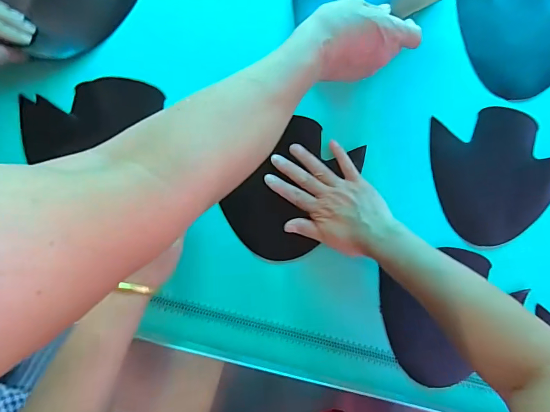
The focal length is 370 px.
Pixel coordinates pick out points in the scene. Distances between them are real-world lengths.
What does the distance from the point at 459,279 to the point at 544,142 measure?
25.9 centimetres

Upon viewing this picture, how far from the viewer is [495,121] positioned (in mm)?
459

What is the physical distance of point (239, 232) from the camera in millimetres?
486

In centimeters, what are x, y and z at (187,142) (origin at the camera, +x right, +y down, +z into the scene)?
(-5.1, -3.9, 23.2)

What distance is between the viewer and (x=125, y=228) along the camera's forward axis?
20.1 cm

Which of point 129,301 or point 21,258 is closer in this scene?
point 21,258

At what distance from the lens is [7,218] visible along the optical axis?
0.524ft

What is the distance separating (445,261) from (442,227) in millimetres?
104

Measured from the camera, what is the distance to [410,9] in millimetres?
424

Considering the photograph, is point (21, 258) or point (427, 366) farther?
point (427, 366)

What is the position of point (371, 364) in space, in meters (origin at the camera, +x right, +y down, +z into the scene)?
(0.131, 0.210, 0.475)

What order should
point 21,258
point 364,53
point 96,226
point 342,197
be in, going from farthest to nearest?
point 342,197, point 364,53, point 96,226, point 21,258

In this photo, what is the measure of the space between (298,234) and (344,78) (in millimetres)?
197

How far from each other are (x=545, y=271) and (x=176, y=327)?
492 mm

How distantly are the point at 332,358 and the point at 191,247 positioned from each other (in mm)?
233

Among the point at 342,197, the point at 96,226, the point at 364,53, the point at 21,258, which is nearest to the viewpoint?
the point at 21,258

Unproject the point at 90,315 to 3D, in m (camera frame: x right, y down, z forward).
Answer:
(-0.171, 0.103, 0.378)

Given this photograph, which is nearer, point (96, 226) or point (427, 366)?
point (96, 226)

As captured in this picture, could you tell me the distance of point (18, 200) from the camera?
6.58 inches

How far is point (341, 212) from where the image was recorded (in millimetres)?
435

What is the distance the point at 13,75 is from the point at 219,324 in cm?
39.8

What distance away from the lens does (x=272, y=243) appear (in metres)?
0.48

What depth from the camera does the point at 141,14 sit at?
0.49 metres
